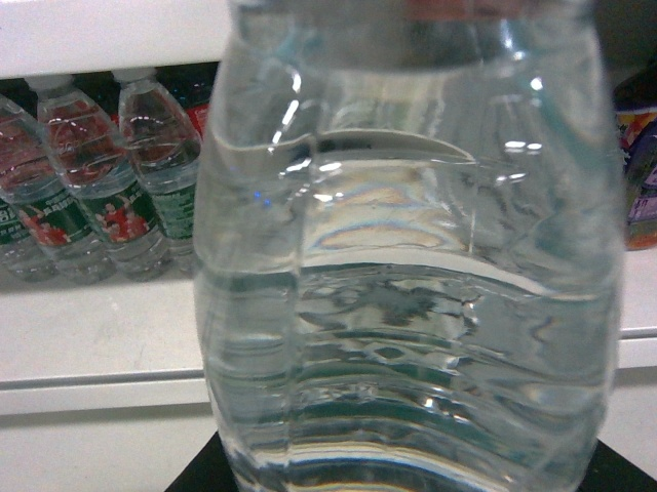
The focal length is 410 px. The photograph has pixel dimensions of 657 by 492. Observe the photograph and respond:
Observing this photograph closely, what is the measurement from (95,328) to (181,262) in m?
0.11

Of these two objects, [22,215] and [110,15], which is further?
[22,215]

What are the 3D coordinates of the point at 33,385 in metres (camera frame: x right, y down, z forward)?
(-0.278, 0.121, 0.370)

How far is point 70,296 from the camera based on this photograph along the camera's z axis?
0.44 m

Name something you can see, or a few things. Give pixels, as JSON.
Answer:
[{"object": "water bottle", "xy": [410, 257]}]

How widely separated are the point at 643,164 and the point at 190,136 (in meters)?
0.40

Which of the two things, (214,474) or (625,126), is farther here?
(625,126)

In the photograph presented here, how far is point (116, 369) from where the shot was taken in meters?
0.37

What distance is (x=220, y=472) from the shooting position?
0.201 ft

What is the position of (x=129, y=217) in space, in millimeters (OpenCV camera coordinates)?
(-196, -35, 382)

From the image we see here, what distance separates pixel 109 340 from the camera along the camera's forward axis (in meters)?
0.40

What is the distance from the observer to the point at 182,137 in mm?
338

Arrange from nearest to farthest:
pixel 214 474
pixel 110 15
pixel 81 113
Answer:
pixel 214 474 → pixel 110 15 → pixel 81 113

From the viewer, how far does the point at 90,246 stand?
411mm

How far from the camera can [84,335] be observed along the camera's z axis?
1.324 feet

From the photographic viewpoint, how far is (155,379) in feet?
1.19

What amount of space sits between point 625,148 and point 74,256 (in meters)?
0.54

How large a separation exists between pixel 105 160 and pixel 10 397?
0.23 metres
